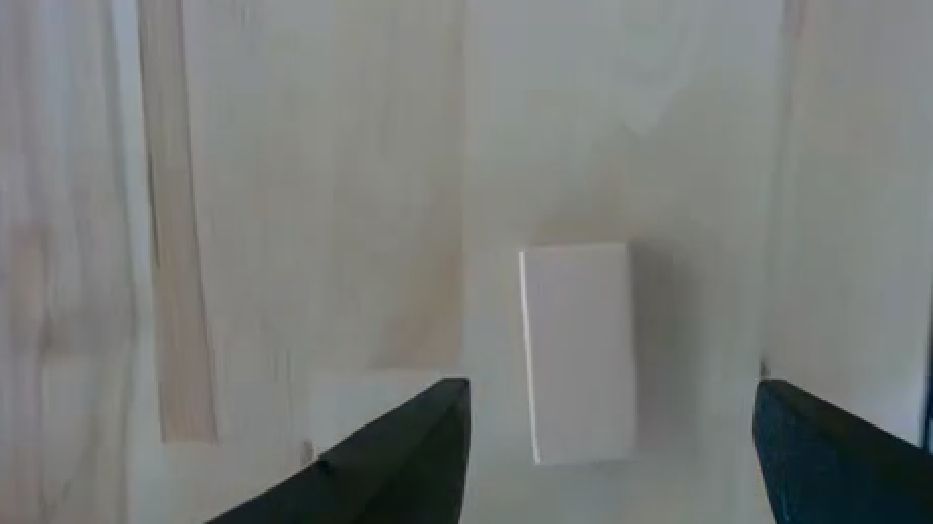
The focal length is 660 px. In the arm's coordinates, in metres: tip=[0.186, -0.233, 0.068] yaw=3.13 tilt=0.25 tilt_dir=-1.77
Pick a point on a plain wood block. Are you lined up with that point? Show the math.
Plain wood block: pixel (575, 279)
Going straight down, the gripper lands at: (589, 338)
Gap right in the picture ≈ -0.004 m
Gap up in the picture ≈ 0.017 m
Picture right, in the arm's axes = (cos(yaw), sin(yaw)) = (cos(3.13), sin(3.13)) = (-1.000, 0.012)
Picture up, in the arm's axes = (-sin(yaw), cos(yaw)) = (-0.012, -1.000)
Move = gap right × picture right + gap up × picture up = -0.004 × (-1.000, 0.012) + 0.017 × (-0.012, -1.000) = (0.004, -0.017) m
Goal = tip + move = (0.186, -0.233) + (0.004, -0.017) = (0.190, -0.250) m
Distance to move = √(0.004² + (-0.017)²) = 0.017 m
Lined up (within 0.02 m)? 0.017 < 0.02, so yes
